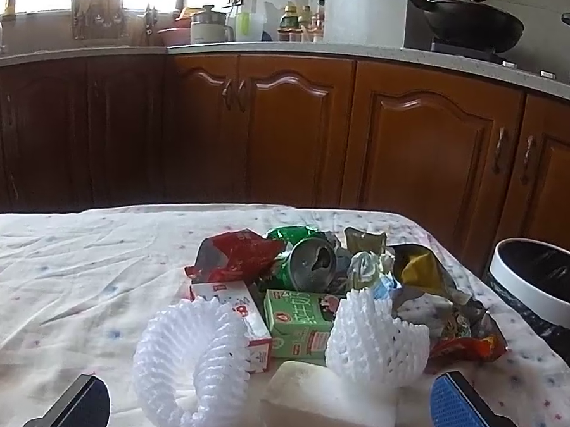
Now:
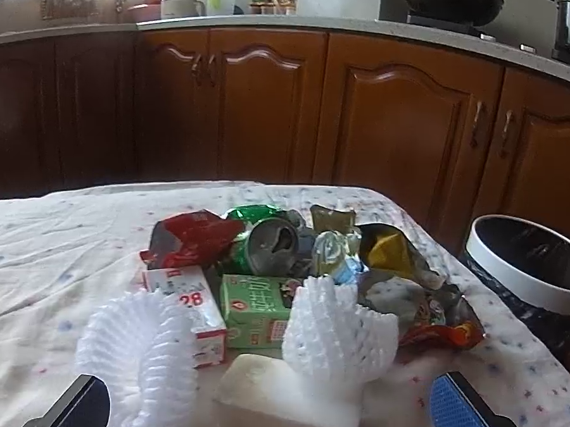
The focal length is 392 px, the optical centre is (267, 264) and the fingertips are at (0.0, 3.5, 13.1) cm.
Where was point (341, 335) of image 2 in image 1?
[380, 342]
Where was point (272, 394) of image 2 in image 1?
[316, 396]
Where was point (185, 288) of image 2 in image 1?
[232, 301]
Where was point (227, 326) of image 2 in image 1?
[272, 336]
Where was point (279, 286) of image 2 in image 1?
[319, 301]
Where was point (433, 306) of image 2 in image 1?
[460, 321]
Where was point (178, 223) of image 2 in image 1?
[225, 241]
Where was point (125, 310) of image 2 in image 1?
[183, 316]
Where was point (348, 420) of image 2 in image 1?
[386, 420]
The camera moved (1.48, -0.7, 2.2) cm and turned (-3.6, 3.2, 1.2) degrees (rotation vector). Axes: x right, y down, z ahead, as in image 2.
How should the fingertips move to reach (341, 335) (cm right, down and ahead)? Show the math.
In image 1: (380, 342)
Lens distortion: small
Corrected for the turn = (380, 342) rotated by (3.6, -3.2, -1.2) degrees = (357, 314)
Shift in y = 314 - 335 = -21 px
Pixels from centre = 314 - 264 = 50 px
Depth = (focal length * move down - pixels from centre * move ahead) / shift = (392 * (-0.7) - 50 * 2.2) / (-21) = (-274.4 - 110) / (-21) = -384.4 / (-21) = 18.3 cm
Right of the camera = (x - centre x) * depth / focal length = (341 - 267) * 18.3 / 392 = 3.5 cm
Down from the camera = (y - centre y) * depth / focal length = (335 - 264) * 18.3 / 392 = 3.3 cm
Offset = (right, down, depth) - fingertips = (3.5, 3.3, 18.3) - (0.0, 3.5, 13.1) = (3.5, -0.2, 5.2) cm
If I closed now, would that point be between the fingertips? no
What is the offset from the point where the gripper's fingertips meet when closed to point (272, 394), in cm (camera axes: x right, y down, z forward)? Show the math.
In image 1: (316, 396)
Lens distortion: small
Corrected for the turn = (316, 396) rotated by (3.6, -3.2, -1.2) degrees = (296, 368)
Shift in y = 368 - 394 = -26 px
Pixels from centre = 368 - 264 = 104 px
Depth = (focal length * move down - pixels from centre * move ahead) / shift = (392 * (-0.7) - 104 * 2.2) / (-26) = (-274.4 - 228.8) / (-26) = -503.2 / (-26) = 19.4 cm
Right of the camera ~ 0.3 cm
Down from the camera ~ 6.7 cm
Offset = (right, down, depth) - fingertips = (0.3, 6.7, 19.4) - (0.0, 3.5, 13.1) = (0.3, 3.2, 6.3) cm
If I closed now, would that point be between the fingertips? no
